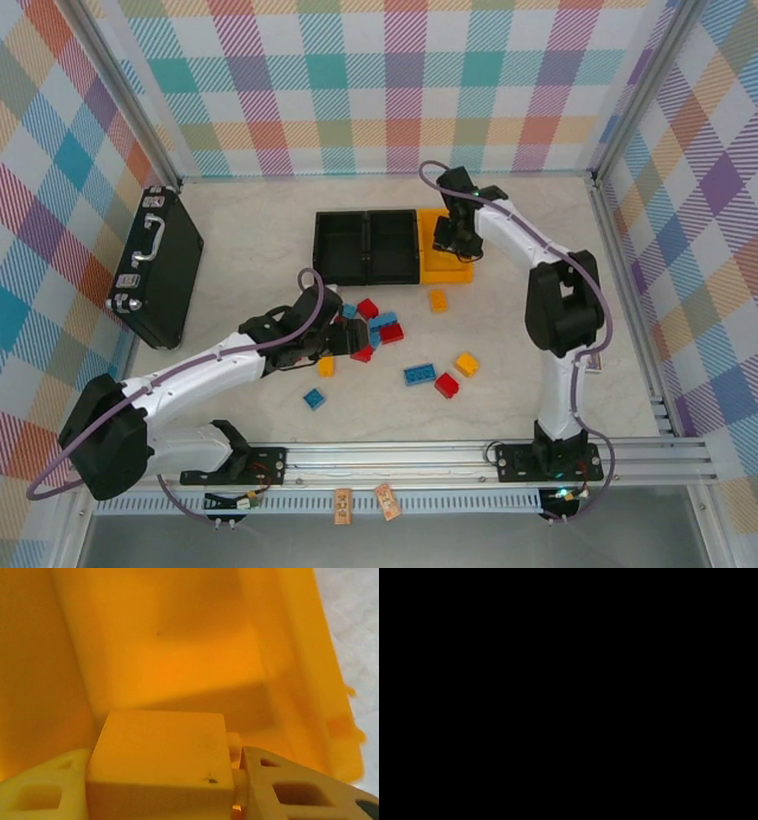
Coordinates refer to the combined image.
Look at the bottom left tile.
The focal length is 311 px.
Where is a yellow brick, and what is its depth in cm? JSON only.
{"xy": [157, 749], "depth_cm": 7.8}
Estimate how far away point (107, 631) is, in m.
0.166
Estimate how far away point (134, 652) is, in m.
0.166
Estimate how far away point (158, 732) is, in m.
0.083
